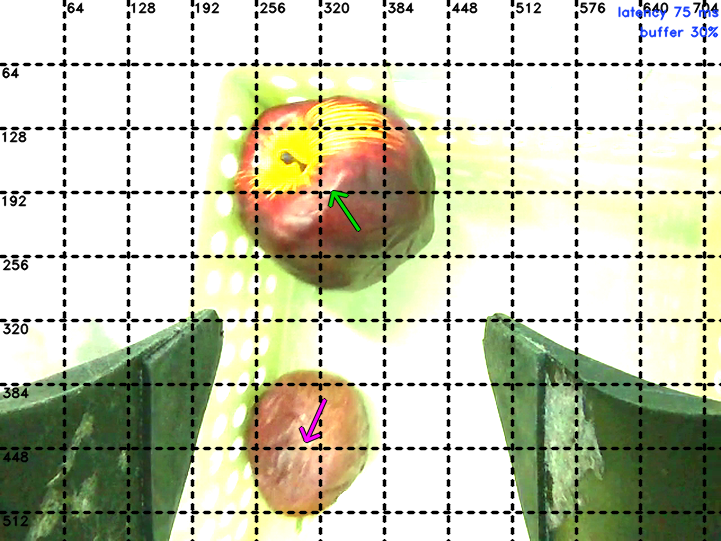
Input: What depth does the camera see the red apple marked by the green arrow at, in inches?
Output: 5.6 inches
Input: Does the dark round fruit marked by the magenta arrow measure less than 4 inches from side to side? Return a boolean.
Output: True
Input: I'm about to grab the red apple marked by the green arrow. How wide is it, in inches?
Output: 2.9 inches
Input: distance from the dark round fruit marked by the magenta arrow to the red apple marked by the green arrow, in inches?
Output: 4.0 inches
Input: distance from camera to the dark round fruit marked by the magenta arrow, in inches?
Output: 7.0 inches
